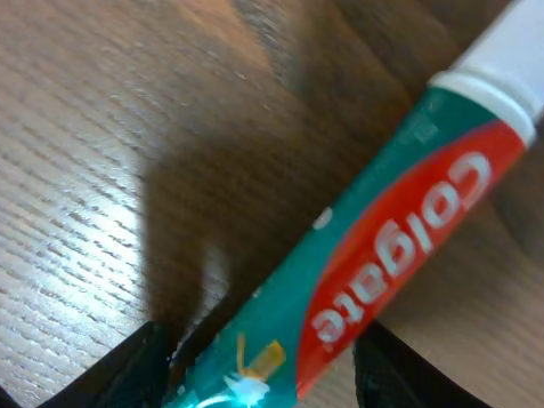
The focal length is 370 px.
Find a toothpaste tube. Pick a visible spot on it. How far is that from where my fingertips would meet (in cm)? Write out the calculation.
Where the fingertips would meet: pixel (248, 337), depth ≈ 9.5 cm
Toothpaste tube: pixel (467, 133), depth ≈ 6.7 cm
Forward = object depth − fingertip depth = 6.7 − 9.5 = -2.8 cm
Right of the fingertips ≈ 4.0 cm
Down from the fingertips ≈ -4.7 cm
Total distance = √(forward² + right² + down²) = √((-2.8)² + 4.0² + (-4.7)²) = 6.8 cm
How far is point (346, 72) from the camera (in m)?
0.082
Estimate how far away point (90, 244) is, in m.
0.089
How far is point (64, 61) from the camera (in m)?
0.079
